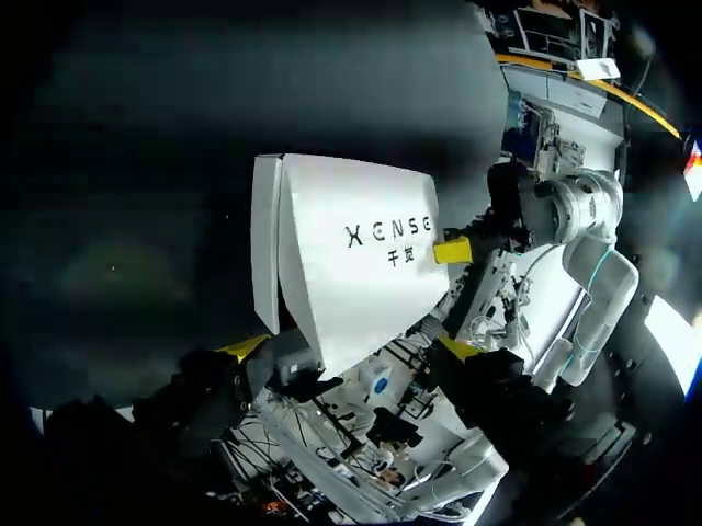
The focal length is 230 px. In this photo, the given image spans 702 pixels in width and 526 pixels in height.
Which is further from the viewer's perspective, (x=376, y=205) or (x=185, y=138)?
(x=376, y=205)

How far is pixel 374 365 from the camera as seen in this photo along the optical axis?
2425 millimetres

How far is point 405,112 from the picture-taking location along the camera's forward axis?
234 mm

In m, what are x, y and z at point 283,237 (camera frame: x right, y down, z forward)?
(-0.043, -0.013, 0.139)

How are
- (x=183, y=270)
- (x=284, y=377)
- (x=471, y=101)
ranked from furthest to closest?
(x=284, y=377), (x=471, y=101), (x=183, y=270)

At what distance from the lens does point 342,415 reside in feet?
8.37

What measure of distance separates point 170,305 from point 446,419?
685.2 centimetres

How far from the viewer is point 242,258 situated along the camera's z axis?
17.6 cm

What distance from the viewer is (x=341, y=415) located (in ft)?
8.37

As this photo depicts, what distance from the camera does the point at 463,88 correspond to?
11.86 inches

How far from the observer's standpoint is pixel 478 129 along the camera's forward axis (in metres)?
0.41

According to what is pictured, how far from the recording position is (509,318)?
122.5cm

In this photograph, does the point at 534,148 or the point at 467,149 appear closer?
the point at 467,149

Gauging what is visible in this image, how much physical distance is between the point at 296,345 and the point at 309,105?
0.26 meters

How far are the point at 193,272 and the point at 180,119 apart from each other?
0.11 metres

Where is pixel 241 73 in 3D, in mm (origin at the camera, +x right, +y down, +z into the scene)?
(-77, -127, 108)

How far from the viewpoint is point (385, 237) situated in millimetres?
183

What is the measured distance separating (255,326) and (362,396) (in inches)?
128.15

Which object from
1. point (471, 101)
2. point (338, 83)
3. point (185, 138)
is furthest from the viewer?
point (471, 101)

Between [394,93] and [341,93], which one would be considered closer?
[341,93]

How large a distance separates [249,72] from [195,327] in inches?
8.19

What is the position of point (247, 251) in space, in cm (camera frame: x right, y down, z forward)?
(-8.7, -0.5, 17.7)

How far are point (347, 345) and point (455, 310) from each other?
140.5cm
